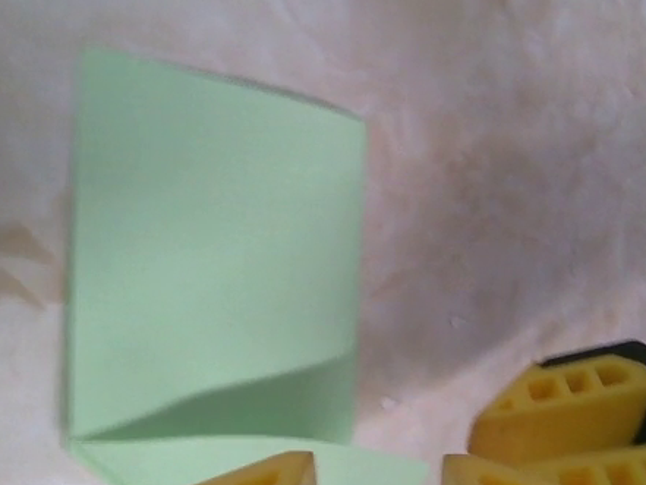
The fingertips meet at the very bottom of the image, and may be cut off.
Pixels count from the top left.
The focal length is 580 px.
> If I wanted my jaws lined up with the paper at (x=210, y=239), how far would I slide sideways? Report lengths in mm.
About 49 mm to the left, I think.
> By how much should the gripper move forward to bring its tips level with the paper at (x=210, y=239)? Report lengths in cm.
The paper at (x=210, y=239): 8.5 cm.
